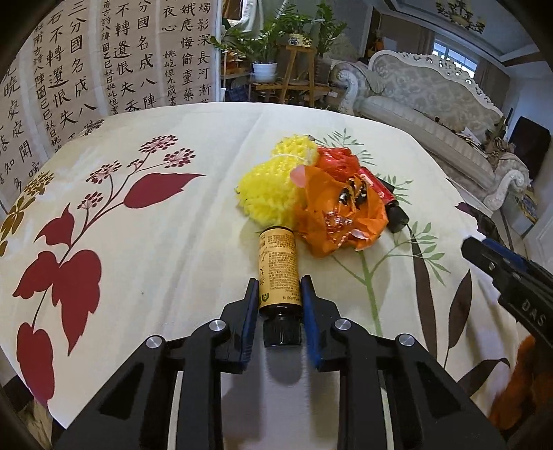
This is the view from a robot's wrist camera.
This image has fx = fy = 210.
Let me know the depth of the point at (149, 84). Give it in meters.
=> 0.640 m
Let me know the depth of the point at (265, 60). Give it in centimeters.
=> 102.6 cm
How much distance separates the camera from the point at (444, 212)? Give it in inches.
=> 7.9 in
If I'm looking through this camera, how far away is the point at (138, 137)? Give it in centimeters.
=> 25.7 cm
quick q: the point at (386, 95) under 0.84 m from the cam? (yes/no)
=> No
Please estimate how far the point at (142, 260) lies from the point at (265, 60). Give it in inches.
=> 56.4 in
